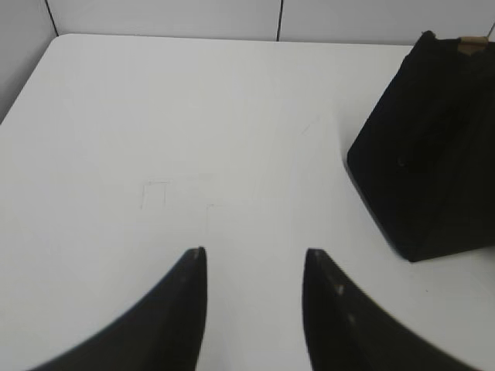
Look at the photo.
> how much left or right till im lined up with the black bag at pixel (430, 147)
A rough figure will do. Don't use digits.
Right one hundred seventy-one millimetres.
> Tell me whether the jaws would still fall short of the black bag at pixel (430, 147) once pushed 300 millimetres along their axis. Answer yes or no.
No.
